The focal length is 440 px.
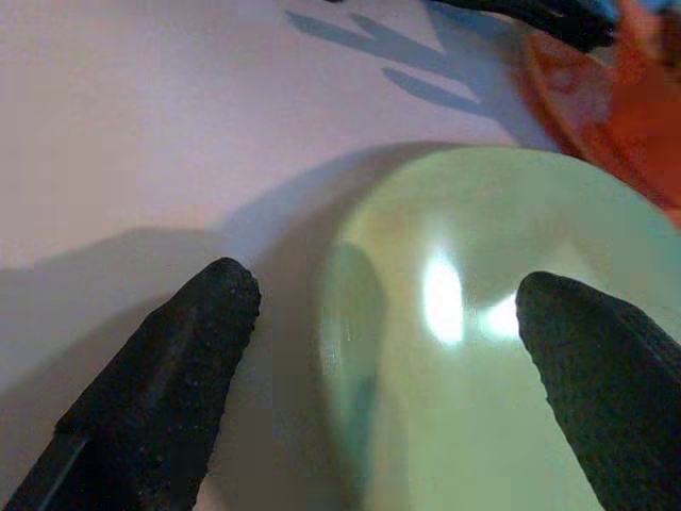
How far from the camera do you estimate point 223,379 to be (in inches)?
3.28

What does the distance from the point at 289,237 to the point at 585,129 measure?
0.198 meters

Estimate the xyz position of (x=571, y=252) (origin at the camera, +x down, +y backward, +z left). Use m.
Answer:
(-0.003, -0.181, -0.096)

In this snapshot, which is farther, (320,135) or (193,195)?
(320,135)

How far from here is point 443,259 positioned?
143 mm

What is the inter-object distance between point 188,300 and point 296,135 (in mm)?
96

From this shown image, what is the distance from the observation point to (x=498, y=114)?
235 millimetres

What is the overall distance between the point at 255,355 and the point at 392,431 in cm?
3.8

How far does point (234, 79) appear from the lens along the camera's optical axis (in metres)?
0.158

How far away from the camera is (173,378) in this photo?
6.4 centimetres

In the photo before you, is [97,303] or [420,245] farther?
[420,245]

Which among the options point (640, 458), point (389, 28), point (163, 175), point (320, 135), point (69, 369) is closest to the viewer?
point (640, 458)

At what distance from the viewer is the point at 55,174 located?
11.0 cm

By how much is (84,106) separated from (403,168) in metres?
0.099

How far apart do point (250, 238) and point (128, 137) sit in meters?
0.047

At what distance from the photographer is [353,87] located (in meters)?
0.189

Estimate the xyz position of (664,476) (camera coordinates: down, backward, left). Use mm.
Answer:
(30, -60, -45)

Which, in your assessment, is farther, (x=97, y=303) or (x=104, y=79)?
(x=104, y=79)

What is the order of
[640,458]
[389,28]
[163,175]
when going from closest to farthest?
1. [640,458]
2. [163,175]
3. [389,28]

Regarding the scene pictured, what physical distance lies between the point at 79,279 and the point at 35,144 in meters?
0.042

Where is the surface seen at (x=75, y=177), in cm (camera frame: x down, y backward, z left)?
(-2.2, -11.2, 7.1)

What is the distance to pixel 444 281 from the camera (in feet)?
0.454

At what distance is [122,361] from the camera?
65 millimetres
